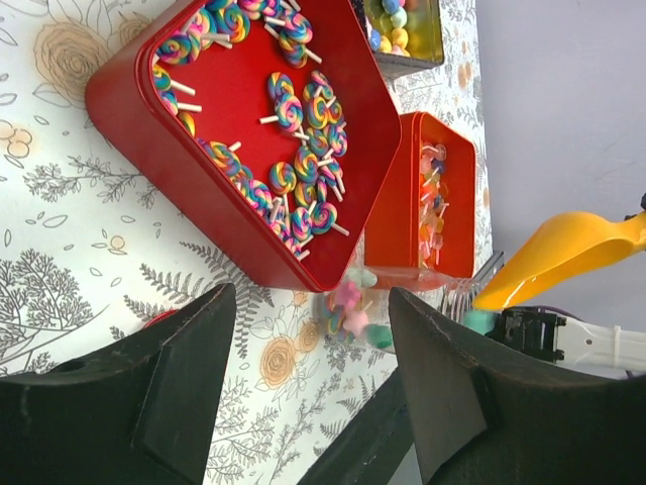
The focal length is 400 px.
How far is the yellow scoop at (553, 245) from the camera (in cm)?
28.0
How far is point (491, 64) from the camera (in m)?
0.755
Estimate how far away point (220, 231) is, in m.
0.248
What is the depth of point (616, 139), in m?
0.680
